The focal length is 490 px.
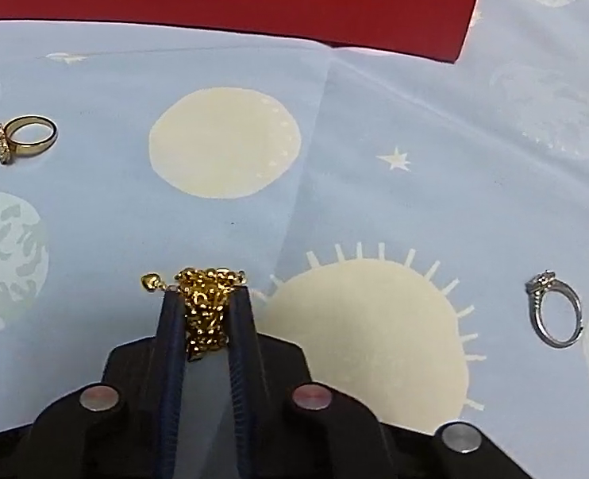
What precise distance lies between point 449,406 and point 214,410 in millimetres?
61

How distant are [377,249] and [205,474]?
7.8cm

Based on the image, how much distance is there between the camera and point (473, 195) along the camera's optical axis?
156mm

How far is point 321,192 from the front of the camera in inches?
6.01

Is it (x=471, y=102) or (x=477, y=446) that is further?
(x=471, y=102)

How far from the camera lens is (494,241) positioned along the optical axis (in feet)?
0.486

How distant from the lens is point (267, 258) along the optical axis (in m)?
0.140

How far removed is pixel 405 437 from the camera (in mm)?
79

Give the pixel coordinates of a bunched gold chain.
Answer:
(208, 306)

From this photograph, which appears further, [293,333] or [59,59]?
[59,59]

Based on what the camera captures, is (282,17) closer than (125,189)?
No

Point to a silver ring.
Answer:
(556, 307)

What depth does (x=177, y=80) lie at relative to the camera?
0.173 m

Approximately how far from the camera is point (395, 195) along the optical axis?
15.4 centimetres

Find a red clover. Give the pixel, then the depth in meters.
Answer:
(23, 137), 0.155 meters

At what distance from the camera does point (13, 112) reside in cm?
16.1

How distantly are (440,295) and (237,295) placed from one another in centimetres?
5.9

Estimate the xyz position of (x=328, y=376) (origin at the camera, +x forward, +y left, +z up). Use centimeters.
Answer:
(12.4, -1.0, -3.5)

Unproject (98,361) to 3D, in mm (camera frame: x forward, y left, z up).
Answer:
(120, 51, -34)

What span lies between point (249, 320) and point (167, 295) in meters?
0.023
